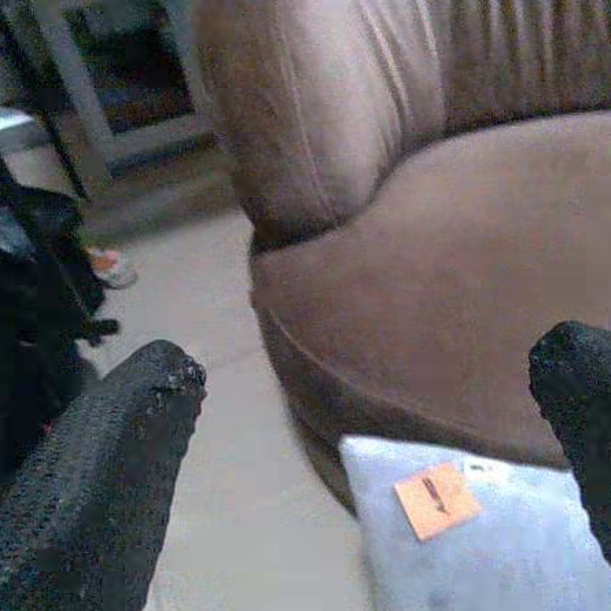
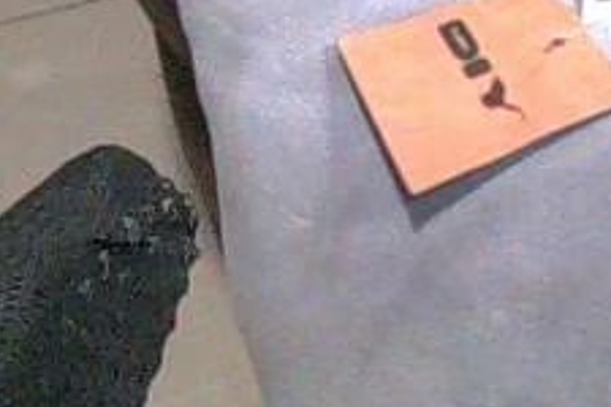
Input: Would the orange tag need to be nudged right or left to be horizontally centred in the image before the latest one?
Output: left
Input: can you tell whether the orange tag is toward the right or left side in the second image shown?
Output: right
